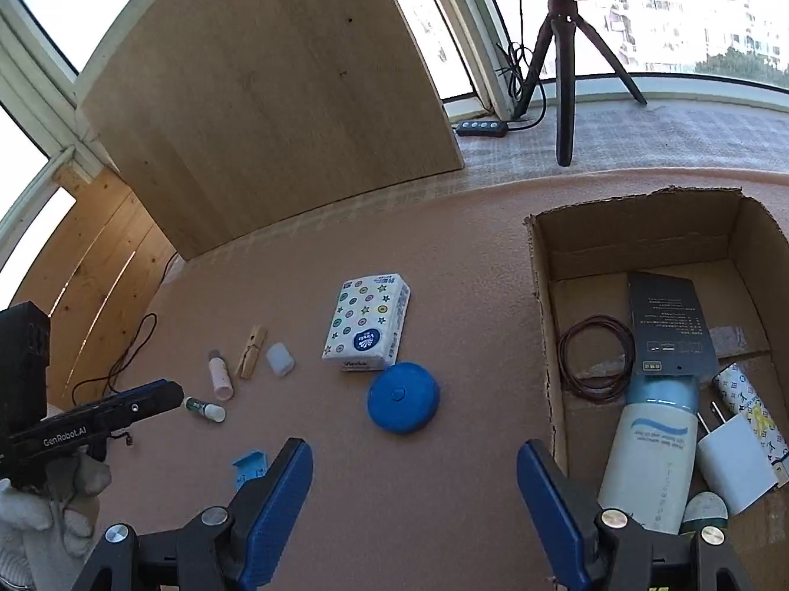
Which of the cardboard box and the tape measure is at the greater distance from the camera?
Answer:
The tape measure.
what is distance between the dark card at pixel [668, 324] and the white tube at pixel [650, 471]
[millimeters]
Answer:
About 91 mm.
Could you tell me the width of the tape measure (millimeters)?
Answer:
About 50 mm.
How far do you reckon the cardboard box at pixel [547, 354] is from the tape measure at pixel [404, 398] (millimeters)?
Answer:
About 108 mm.
